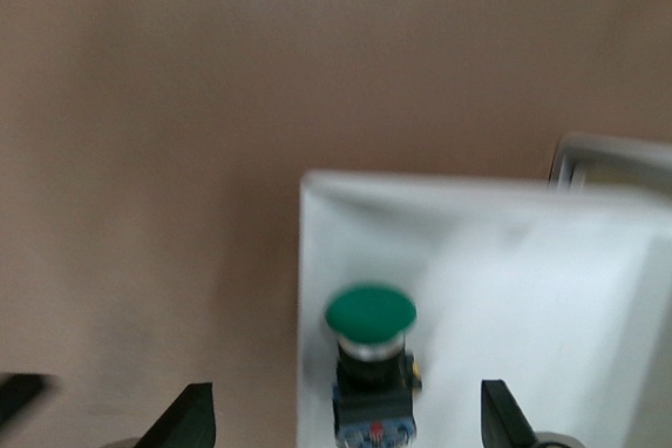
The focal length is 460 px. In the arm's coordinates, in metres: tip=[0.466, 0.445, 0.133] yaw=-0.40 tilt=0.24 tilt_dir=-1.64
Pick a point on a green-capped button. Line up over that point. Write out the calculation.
Green-capped button: at (368, 313)
Where the gripper would land: (345, 324)
Gap right in the image ≈ 0.011 m
Gap up in the image ≈ 0.002 m
Image right, in the arm's axes = (cos(yaw), sin(yaw)) = (cos(-0.40), sin(-0.40)) = (0.921, -0.389)
Image up, in the arm's axes = (-sin(yaw), cos(yaw)) = (0.389, 0.921)
Move = gap right * image right + gap up * image up = 0.011 * (0.921, -0.389) + 0.002 * (0.389, 0.921) = (0.011, -0.002) m
New position = tip + move = (0.466, 0.445) + (0.011, -0.002) = (0.477, 0.443) m
Distance to move = sqrt(0.011^2 + (-0.002)^2) = 0.011 m
Lined up before moving (within 0.02 m)? 0.011 < 0.02, so yes
